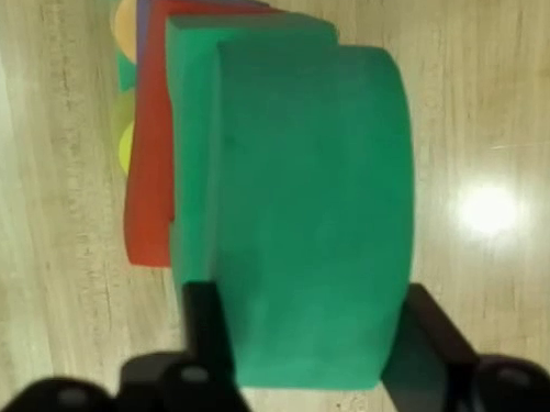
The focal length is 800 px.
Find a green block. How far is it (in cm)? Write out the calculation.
Position in the image: (312, 135)
Opposite edges: (303, 386), (316, 45)
Size in the image = √((316 - 303)² + (386 - 45)²) = 341 px
True size ≈ 7.3 cm
Distance = focal length · true size / size in the image = 800 · 7.3 / 341 = 17.1 cm
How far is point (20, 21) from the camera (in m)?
0.48
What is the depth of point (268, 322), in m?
0.16
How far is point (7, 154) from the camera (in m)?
0.50
